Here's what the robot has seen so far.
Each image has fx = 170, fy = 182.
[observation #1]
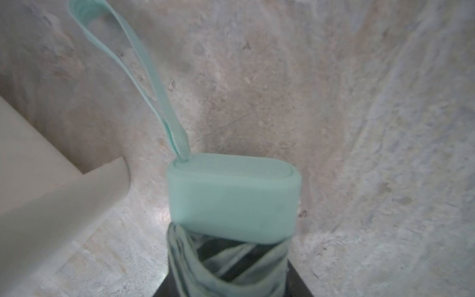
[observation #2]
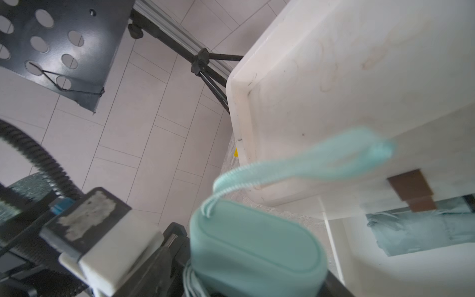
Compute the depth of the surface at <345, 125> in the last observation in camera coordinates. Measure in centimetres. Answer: 15.4
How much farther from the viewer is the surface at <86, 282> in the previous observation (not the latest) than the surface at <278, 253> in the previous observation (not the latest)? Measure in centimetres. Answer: 6.7
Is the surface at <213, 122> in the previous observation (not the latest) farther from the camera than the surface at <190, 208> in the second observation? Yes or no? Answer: no
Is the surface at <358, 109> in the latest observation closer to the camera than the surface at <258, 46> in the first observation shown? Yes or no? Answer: no
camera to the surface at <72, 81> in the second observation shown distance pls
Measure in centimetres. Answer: 31.7
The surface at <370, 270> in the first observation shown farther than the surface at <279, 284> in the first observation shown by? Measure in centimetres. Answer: 4.4
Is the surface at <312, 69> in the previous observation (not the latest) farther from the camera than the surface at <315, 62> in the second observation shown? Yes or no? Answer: no
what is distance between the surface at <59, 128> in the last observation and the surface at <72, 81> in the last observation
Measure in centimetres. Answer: 27.0
